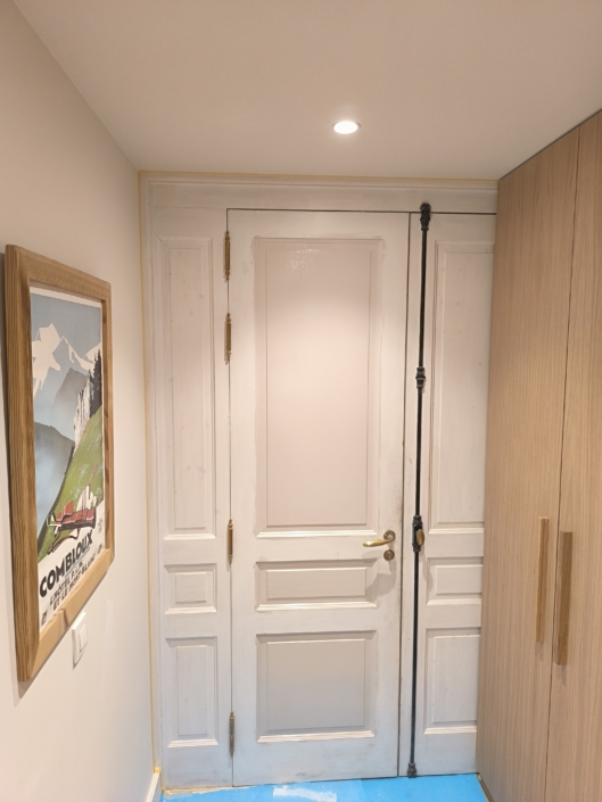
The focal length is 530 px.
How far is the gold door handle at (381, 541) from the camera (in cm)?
211.5
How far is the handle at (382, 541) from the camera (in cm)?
211.5
